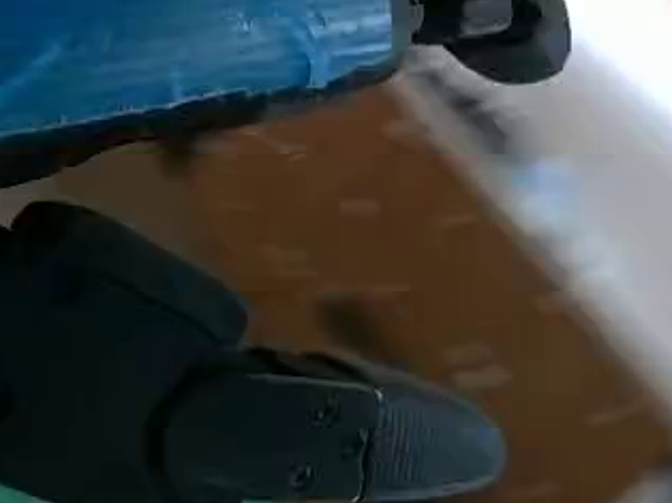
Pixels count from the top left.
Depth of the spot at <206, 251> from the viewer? approximately 2.60 m
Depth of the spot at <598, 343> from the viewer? approximately 1.77 m
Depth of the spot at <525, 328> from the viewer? approximately 1.87 m
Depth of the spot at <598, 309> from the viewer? approximately 1.78 m
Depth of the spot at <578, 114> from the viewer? approximately 2.15 m
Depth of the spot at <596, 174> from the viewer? approximately 2.06 m
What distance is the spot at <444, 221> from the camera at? approximately 2.10 m
